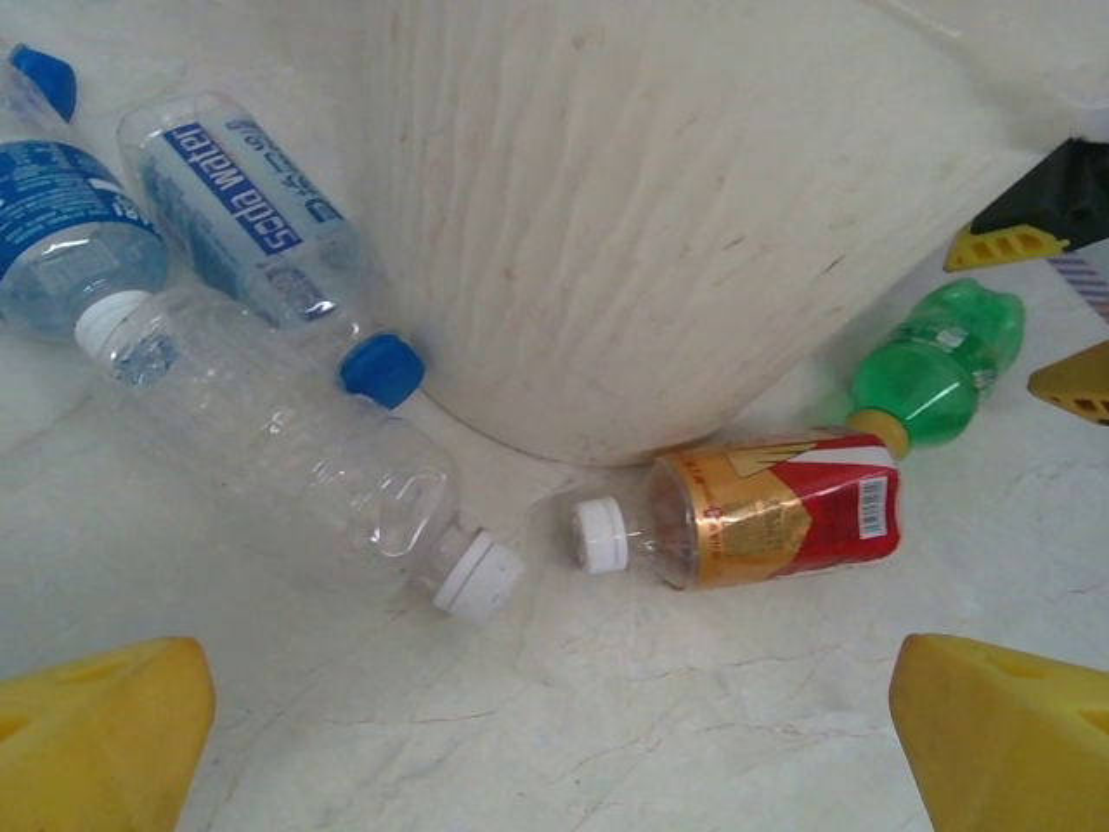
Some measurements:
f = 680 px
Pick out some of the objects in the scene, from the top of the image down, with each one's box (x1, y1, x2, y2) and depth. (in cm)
1. large white container: [364, 0, 1069, 465]; 19.2 cm
2. clear plastic bottle: [0, 62, 166, 340]; 23.9 cm
3. clear plastic bottle: [118, 92, 425, 407]; 27.0 cm
4. green plastic bottle: [847, 277, 1026, 458]; 33.8 cm
5. clear plastic bottle: [75, 281, 523, 621]; 22.9 cm
6. orange red labeled bottle: [574, 428, 899, 589]; 26.8 cm

